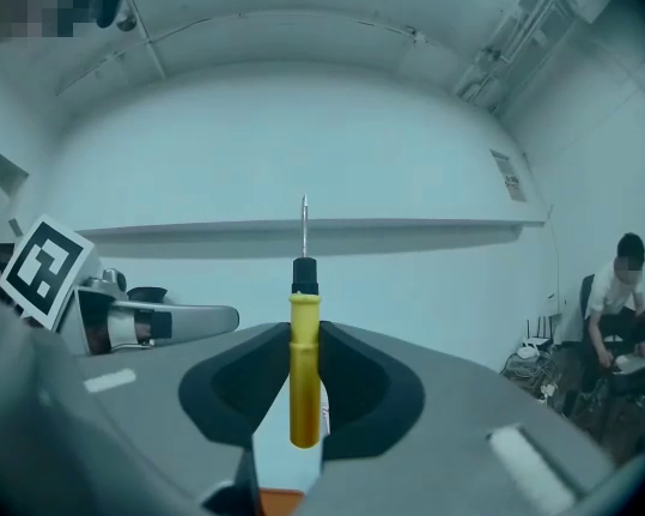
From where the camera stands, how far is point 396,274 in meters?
1.038

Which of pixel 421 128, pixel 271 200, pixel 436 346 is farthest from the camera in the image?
pixel 421 128

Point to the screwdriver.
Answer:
[303,369]

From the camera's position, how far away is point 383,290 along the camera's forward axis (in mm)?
1008

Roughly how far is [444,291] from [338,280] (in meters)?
0.716

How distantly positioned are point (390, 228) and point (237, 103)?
134.0 cm

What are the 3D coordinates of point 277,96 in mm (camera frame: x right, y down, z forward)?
(-305, -1132, 959)

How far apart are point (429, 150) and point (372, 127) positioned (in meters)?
0.446

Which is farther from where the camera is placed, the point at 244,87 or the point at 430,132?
the point at 430,132

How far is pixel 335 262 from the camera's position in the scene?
1.000 metres

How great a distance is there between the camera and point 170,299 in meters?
0.827

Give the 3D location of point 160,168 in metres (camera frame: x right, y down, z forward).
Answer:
(-0.974, -0.525, 0.769)

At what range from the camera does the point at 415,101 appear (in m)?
1.182

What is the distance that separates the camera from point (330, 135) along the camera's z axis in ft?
3.177

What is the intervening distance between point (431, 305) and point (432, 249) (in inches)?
14.15

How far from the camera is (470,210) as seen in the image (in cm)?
104.0

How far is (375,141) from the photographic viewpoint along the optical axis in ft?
3.322

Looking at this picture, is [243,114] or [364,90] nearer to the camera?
[243,114]
